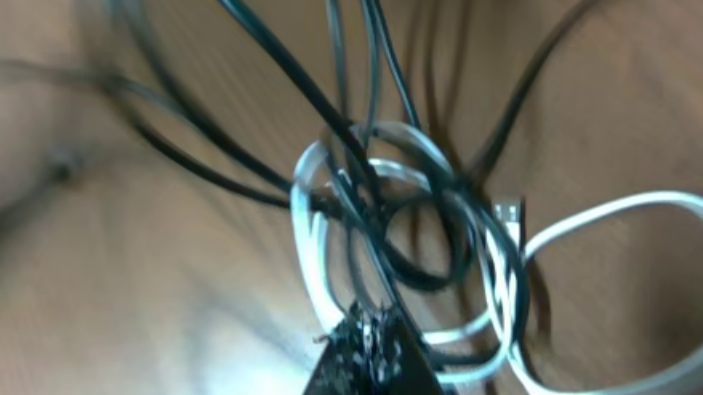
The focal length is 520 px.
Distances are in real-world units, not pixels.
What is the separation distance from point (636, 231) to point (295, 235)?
0.482 feet

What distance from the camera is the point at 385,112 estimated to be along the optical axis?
0.840ft

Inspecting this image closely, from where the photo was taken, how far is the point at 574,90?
0.230m

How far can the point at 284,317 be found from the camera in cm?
24.0

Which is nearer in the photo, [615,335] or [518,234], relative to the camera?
[615,335]

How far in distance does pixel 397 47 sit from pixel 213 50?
113 millimetres

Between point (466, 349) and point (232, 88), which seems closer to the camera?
point (466, 349)

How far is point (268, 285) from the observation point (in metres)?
0.248

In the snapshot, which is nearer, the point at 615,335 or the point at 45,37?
the point at 615,335

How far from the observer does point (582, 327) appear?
20.1 cm

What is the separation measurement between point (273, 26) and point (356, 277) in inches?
6.09

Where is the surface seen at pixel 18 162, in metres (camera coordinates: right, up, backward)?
(-0.212, 0.023, -0.328)

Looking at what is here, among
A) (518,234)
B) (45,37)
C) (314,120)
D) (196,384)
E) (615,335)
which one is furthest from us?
(45,37)

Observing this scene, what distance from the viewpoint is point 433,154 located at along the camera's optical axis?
23.9 centimetres

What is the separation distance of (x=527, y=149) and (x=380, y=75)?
83 mm

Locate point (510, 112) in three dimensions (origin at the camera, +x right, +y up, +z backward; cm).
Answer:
(7.3, 3.9, -23.6)

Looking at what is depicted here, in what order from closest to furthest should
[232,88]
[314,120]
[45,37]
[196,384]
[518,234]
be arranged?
[518,234], [196,384], [314,120], [232,88], [45,37]

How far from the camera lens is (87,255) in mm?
288

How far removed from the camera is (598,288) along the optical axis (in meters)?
0.204

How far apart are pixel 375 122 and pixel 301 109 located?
42 mm

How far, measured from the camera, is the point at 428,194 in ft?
0.775

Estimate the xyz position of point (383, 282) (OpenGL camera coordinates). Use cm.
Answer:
(1.4, -3.7, -22.9)

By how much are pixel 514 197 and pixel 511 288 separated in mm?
39
